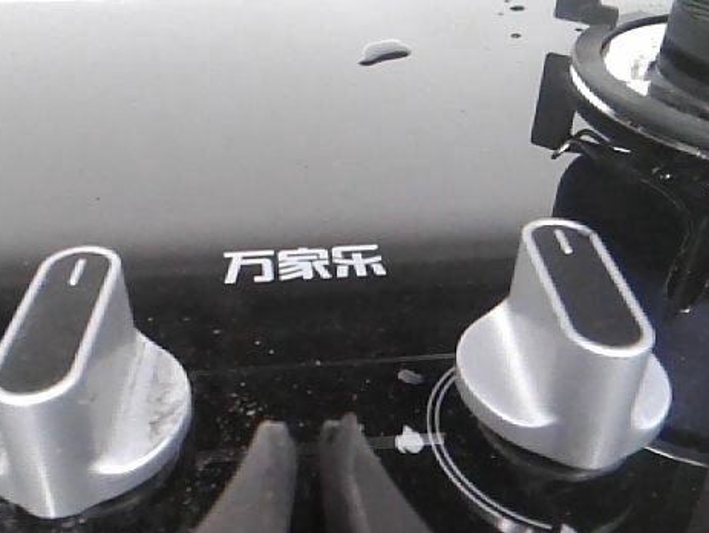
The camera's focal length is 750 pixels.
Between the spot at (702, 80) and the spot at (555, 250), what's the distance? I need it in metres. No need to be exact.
about 0.19 metres

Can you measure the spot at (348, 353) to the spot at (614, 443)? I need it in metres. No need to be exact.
about 0.07 metres

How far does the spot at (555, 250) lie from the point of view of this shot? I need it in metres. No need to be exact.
about 0.15 metres

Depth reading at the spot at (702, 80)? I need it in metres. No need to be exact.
about 0.30 metres

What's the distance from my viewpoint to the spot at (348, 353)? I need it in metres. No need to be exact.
about 0.19 metres

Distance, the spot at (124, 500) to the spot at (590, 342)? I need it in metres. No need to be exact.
about 0.10 metres

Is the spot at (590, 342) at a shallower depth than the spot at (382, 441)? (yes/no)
yes

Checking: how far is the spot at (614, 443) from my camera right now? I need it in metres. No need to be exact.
about 0.14 metres

